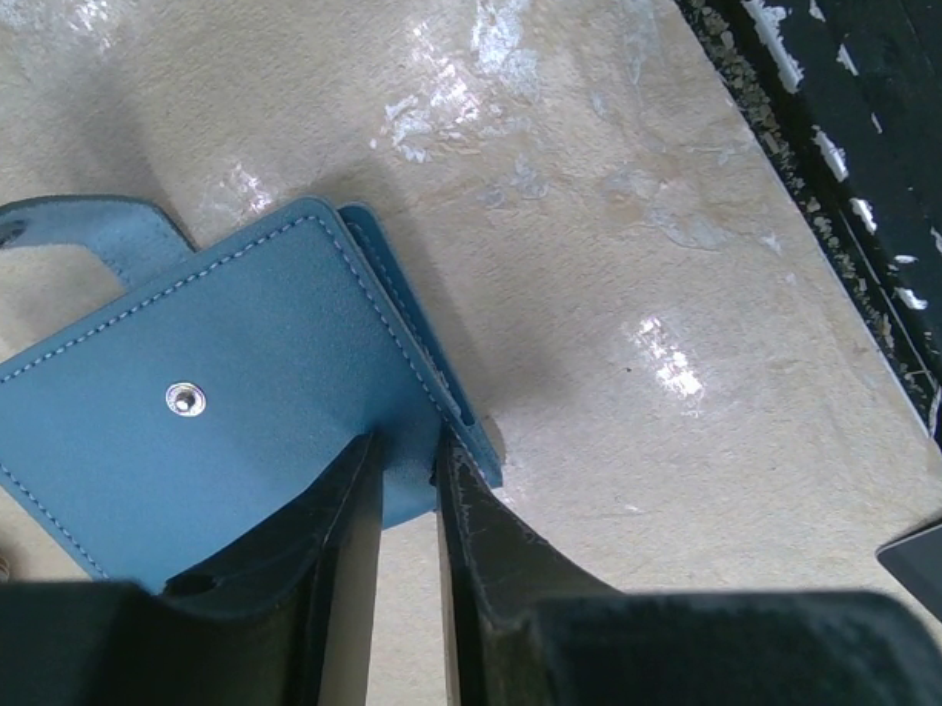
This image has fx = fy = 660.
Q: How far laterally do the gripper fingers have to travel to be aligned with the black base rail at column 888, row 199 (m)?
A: 0.092 right
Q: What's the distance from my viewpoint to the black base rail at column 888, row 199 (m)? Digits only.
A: 0.123
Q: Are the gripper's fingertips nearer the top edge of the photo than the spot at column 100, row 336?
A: no
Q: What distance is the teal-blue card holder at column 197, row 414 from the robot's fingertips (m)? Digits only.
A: 0.047
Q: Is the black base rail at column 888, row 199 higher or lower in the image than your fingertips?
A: higher
